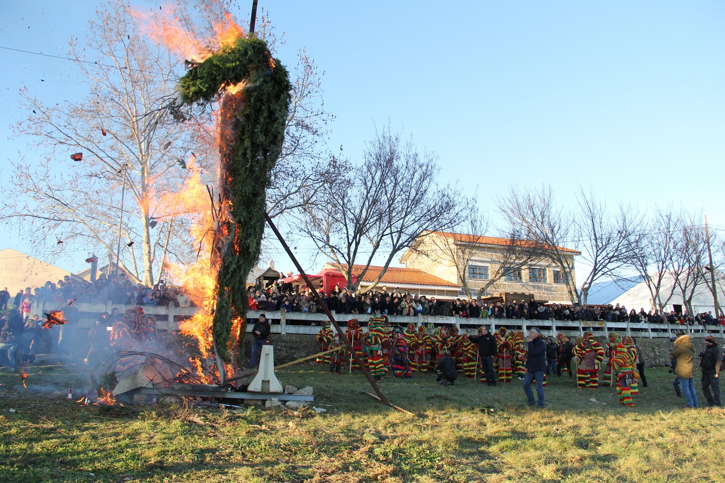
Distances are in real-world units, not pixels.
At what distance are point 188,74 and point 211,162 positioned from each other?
59.1 inches

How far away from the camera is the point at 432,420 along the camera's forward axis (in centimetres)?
827

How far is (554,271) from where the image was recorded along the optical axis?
41.3 metres

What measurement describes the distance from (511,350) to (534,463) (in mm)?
9173

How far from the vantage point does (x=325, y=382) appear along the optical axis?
37.3 ft

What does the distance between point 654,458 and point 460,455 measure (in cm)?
277

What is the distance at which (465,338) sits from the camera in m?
15.6

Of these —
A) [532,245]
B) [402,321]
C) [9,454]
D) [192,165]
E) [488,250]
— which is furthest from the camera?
[488,250]

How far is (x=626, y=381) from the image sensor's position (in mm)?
11656

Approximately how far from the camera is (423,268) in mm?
43500

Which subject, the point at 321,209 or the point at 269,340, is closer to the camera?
the point at 269,340

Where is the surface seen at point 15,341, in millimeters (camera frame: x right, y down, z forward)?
(-7530, 2179, 10586)

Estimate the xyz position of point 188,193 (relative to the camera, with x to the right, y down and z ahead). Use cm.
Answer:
(-304, -83, 851)

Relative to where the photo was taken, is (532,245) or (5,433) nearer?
(5,433)

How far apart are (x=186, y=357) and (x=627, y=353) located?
1065cm

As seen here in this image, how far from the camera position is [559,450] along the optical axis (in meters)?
6.89

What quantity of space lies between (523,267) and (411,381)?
1885 centimetres

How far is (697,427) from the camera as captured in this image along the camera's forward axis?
895cm

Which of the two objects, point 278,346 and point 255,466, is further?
point 278,346

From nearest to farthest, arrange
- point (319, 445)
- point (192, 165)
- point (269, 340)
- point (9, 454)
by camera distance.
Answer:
point (9, 454) < point (319, 445) < point (192, 165) < point (269, 340)

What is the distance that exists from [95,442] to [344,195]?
54.6 ft

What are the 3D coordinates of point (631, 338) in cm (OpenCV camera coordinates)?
(749, 272, 1362)

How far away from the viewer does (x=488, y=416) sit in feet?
28.8
